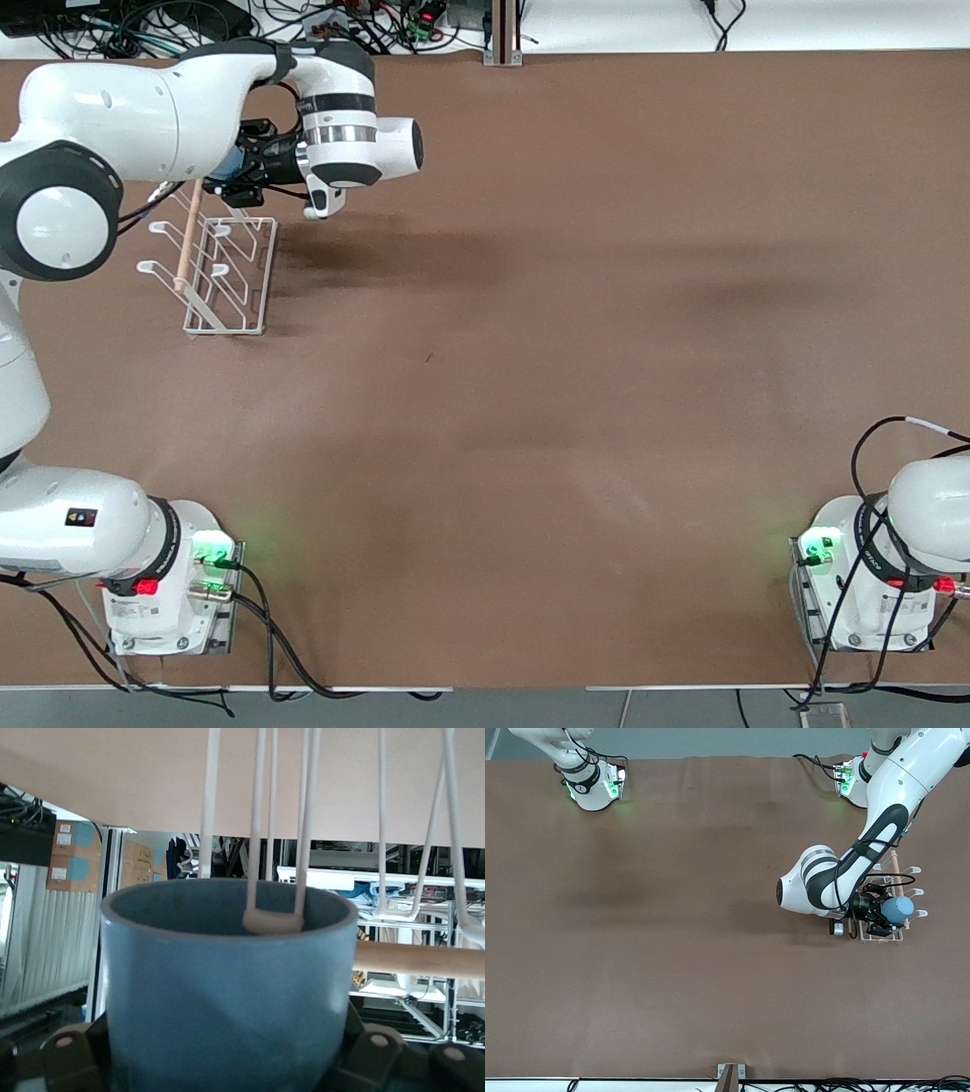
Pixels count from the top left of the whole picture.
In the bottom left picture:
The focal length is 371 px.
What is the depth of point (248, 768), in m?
0.426
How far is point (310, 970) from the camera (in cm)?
8.1
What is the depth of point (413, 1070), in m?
0.103
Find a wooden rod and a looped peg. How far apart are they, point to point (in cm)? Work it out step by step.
Wooden rod: at (455, 964), depth ≈ 15.9 cm
Looped peg: at (274, 917), depth ≈ 12.9 cm
Gap in the image plane ≈ 8.4 cm
Depth gap = 15.9 − 12.9 = 3.0 cm
Total distance = √(gap in the image plane² + depth gap²) = √(8.4² + 3.0²) = 8.9 cm
